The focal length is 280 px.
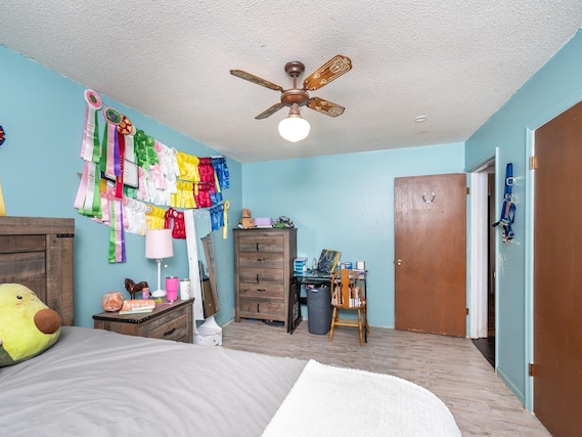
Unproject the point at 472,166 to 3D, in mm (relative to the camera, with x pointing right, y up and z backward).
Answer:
(2141, 617, -3297)

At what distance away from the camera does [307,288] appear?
3.68 m

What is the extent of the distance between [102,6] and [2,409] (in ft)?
5.58

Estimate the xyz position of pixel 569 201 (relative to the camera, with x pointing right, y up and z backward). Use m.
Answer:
(1.64, 0.10, -1.64)

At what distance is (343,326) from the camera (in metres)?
3.85

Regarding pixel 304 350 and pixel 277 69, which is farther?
pixel 304 350

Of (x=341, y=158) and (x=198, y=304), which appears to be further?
(x=341, y=158)

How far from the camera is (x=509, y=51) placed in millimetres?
1717

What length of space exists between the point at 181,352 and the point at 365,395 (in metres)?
0.88

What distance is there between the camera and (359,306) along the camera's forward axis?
10.7ft

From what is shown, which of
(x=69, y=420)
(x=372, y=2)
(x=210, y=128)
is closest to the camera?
(x=69, y=420)

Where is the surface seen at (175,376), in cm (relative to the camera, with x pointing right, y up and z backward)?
(-47, -64, -113)

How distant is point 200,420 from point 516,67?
265 cm

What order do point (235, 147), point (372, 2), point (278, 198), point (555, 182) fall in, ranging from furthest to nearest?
point (278, 198), point (235, 147), point (555, 182), point (372, 2)

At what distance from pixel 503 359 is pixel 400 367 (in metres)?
0.87

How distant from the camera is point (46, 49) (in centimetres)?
165

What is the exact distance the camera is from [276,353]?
3.01m

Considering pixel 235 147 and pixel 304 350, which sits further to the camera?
pixel 235 147

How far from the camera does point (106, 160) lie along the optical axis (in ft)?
7.23

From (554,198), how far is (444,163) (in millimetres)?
2040

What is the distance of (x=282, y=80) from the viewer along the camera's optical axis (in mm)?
1996

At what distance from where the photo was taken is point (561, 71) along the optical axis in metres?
1.70

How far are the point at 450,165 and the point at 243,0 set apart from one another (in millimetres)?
3333
